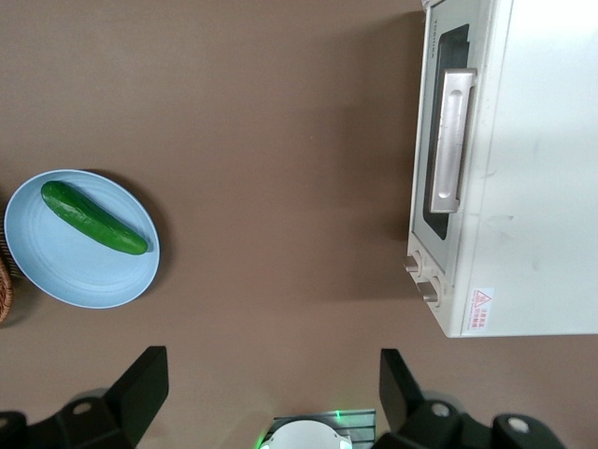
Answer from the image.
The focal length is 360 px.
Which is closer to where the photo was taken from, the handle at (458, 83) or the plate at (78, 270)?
handle

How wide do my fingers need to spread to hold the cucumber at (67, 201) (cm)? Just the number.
4.3

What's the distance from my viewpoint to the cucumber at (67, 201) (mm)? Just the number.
503

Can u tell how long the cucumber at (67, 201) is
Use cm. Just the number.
16.1

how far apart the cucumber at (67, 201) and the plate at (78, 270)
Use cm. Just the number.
13.2

